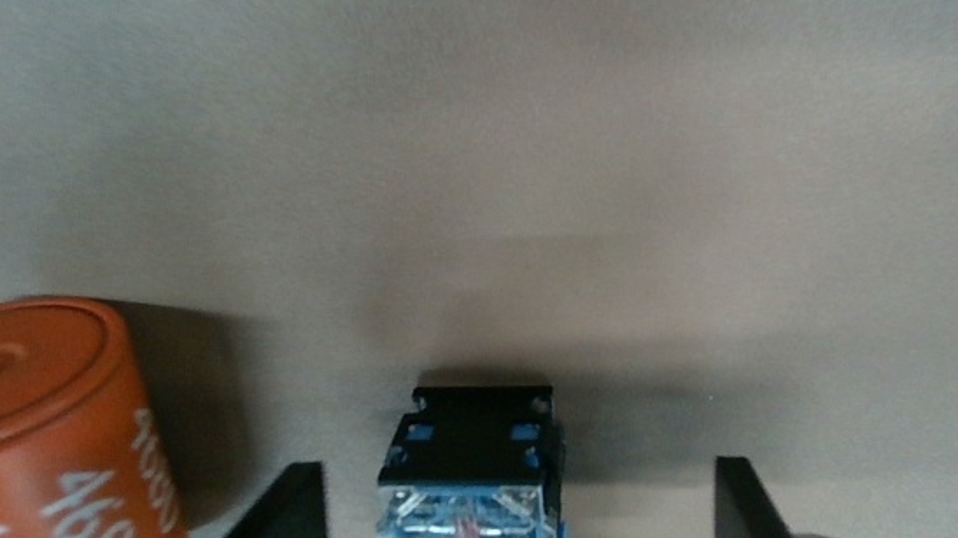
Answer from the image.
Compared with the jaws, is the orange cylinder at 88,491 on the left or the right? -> left
